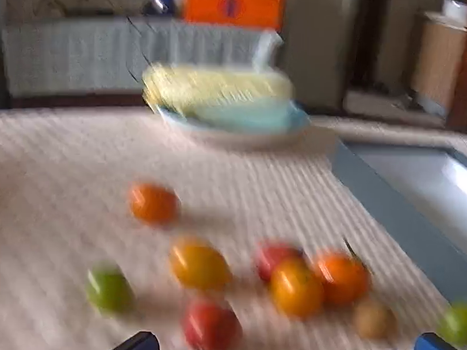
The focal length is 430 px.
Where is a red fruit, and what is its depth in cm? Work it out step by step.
Location: (210, 326)
Edges: (183, 319), (241, 335)
Size in the image = sqrt((241 - 183)^2 + (335 - 319)^2) = 60 px
Actual size ≈ 3.3 cm
Distance from the camera = focal length * actual size / size in the image = 430 * 3.3 / 60 = 23.6 cm
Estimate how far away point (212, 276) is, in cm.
27.5
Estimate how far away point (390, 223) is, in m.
0.382
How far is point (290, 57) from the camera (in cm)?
217.7
